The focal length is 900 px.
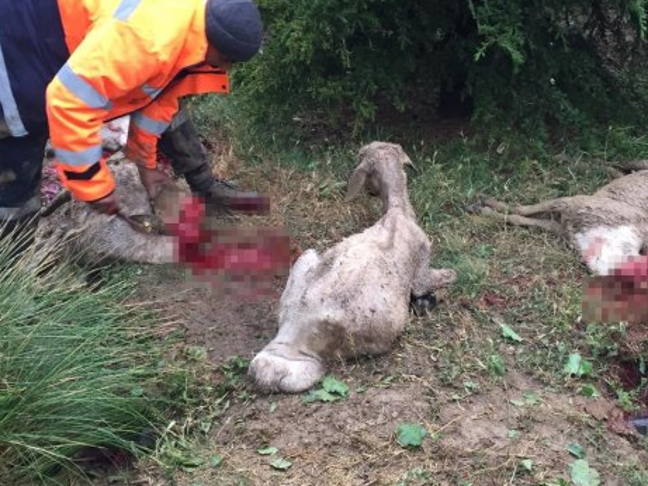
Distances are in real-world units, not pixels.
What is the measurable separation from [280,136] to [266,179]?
21.6 inches

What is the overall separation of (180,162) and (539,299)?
2.05m

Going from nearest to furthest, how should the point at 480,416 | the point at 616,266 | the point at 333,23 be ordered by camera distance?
the point at 480,416, the point at 616,266, the point at 333,23

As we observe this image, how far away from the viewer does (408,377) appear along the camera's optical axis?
3792 millimetres

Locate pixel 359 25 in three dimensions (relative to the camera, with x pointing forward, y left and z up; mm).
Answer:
(5525, -217, 1331)

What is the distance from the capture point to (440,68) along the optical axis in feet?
18.9

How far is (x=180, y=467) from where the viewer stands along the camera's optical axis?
11.4ft

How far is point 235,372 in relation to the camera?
3.93 metres

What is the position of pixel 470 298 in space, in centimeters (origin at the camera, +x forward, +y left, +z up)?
(427, -70, -27)

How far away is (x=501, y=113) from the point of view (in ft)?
18.0

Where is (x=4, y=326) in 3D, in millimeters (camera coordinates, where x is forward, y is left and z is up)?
(3524, 1208, -318)

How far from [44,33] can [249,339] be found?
1.63m

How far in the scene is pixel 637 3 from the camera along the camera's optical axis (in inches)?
184

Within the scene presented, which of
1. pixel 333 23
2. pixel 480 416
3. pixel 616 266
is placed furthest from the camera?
pixel 333 23

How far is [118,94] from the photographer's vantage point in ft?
12.8

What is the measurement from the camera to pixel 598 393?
148 inches

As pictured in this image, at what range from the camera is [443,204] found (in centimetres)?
504

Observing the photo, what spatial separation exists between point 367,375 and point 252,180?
6.26 feet

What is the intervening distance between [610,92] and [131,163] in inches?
124

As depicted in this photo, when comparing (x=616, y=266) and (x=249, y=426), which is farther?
(x=616, y=266)

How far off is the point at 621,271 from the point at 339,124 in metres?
2.33

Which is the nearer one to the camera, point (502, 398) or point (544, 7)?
point (502, 398)

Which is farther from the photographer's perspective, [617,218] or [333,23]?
[333,23]
